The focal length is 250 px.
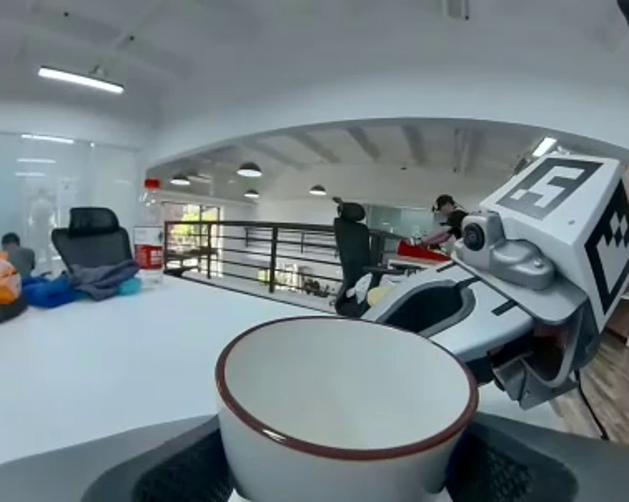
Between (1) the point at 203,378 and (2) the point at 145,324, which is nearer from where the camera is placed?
(1) the point at 203,378

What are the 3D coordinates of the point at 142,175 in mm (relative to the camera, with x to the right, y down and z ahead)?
(-3439, -1598, 4633)

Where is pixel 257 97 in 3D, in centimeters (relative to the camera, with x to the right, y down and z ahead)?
(-81.5, -214.1, 331.2)

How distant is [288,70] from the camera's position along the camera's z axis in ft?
10.04

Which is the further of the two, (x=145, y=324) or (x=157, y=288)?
(x=157, y=288)

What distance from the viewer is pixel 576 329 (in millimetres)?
83

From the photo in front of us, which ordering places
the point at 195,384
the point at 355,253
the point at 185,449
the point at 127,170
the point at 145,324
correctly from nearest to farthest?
the point at 185,449 → the point at 195,384 → the point at 145,324 → the point at 355,253 → the point at 127,170

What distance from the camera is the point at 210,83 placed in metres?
3.77

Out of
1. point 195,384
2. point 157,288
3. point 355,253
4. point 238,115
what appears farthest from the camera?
point 238,115

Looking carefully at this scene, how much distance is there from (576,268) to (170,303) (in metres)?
0.51

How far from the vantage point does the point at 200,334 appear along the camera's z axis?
30.9 centimetres

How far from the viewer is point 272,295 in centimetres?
332.8

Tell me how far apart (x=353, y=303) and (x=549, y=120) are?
252.3cm

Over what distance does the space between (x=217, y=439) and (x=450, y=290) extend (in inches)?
6.01

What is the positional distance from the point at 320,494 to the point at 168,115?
5.79 metres

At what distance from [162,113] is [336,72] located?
12.117ft

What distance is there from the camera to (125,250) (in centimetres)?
151.1

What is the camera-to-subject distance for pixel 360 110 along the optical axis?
2.62 metres

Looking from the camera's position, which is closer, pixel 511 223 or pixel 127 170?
pixel 511 223

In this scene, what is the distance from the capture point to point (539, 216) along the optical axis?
0.10 metres

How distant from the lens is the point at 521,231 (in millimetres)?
118

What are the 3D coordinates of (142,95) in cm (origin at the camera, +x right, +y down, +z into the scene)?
(-329.8, -305.5, 414.4)
